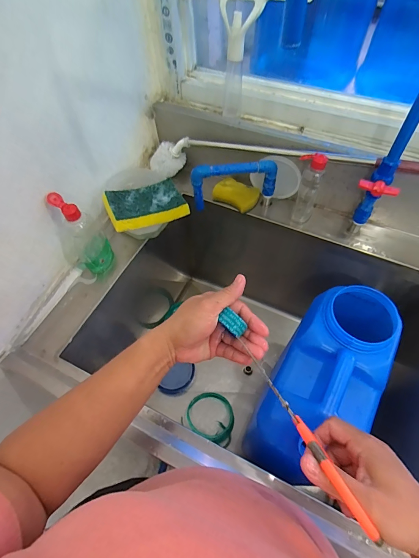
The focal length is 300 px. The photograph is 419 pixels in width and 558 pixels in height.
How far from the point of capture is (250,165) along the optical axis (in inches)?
24.90

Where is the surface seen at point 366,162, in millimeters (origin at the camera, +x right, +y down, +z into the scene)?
(293, -218, 569)

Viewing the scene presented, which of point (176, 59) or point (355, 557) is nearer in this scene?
point (355, 557)

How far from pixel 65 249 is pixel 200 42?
2.063 feet

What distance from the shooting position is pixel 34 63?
0.43 metres

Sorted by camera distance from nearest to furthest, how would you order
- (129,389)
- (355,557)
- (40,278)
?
(129,389)
(355,557)
(40,278)

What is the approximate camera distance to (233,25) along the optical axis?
22.32 inches

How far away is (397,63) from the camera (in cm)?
64.6

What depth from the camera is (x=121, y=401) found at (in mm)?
331

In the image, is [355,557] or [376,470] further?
[355,557]

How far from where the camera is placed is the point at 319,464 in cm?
26.6

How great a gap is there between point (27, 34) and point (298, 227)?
577 millimetres

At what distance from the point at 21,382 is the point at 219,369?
19.24 inches

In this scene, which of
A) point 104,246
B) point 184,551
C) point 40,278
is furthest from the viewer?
point 104,246

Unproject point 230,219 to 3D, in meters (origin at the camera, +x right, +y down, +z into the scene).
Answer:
(0.067, -0.187, 0.956)

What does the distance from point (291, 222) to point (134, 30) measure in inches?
19.80

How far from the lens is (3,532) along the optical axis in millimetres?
216

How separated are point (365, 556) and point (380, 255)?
0.50m

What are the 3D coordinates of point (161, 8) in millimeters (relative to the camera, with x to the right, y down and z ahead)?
(-95, -541, 609)

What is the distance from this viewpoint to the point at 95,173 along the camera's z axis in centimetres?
62.0

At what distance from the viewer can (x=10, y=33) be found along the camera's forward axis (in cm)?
39.1

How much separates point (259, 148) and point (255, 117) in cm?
11.3

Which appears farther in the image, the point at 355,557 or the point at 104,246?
the point at 104,246
